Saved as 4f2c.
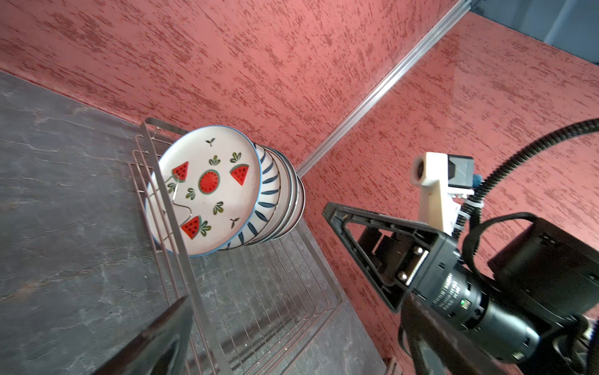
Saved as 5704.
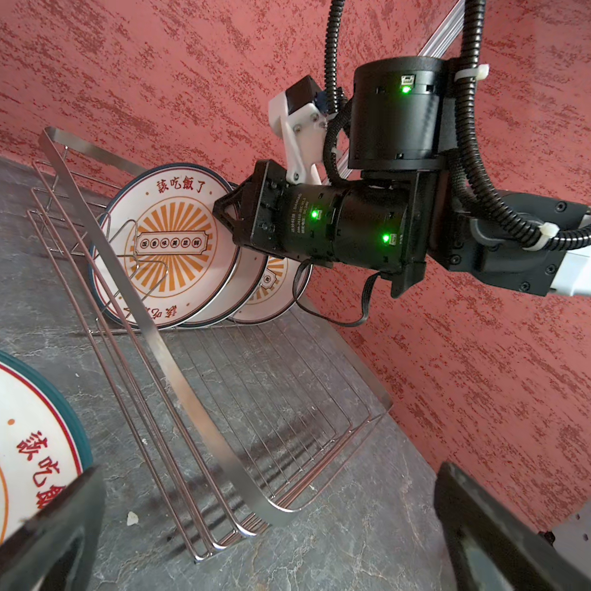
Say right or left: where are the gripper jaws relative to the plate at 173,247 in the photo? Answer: Right.
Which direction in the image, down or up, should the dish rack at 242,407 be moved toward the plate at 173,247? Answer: Up.
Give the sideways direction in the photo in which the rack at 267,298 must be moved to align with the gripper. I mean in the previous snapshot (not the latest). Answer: Right.
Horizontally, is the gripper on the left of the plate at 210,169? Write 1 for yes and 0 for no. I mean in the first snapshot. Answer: 0
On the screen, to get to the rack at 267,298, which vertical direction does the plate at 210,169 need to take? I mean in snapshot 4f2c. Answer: Down.
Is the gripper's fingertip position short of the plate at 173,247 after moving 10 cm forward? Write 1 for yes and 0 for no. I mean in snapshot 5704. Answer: 1
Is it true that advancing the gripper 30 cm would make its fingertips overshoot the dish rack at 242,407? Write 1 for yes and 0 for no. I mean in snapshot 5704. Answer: 1
